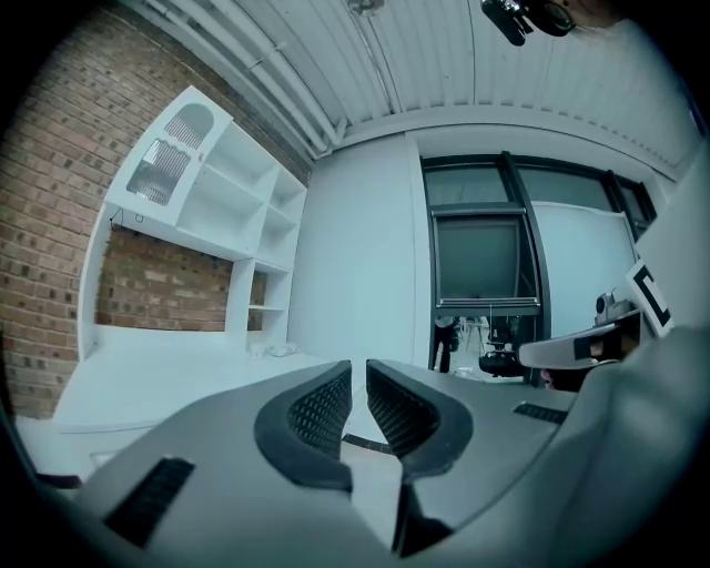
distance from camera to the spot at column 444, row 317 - 120.6 centimetres
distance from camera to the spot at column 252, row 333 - 97.4 centimetres
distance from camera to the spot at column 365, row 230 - 123.6 centimetres
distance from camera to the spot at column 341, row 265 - 125.5 centimetres
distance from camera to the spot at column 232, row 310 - 78.3 centimetres
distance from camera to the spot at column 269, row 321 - 100.6 centimetres
